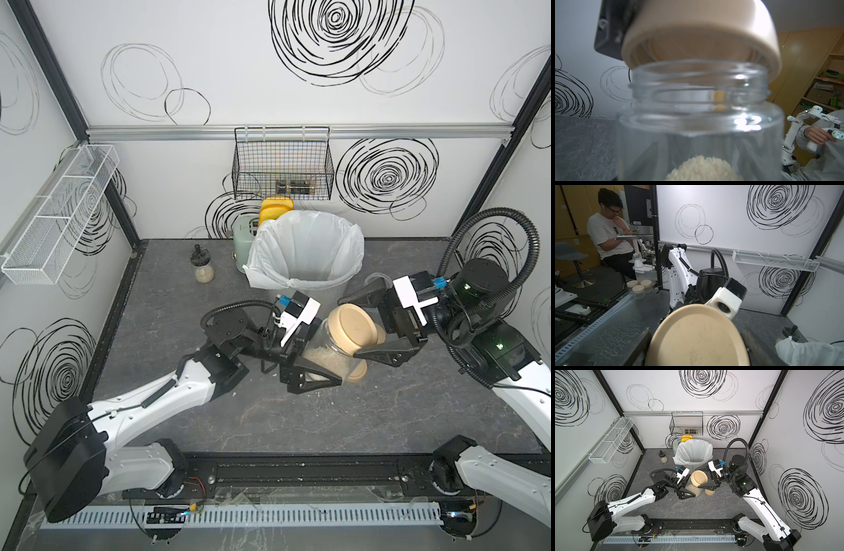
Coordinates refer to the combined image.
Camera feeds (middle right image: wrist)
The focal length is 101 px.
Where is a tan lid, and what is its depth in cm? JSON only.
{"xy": [695, 338], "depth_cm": 8.7}
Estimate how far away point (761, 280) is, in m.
0.740
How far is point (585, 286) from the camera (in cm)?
210.6
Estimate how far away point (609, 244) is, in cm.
133.2
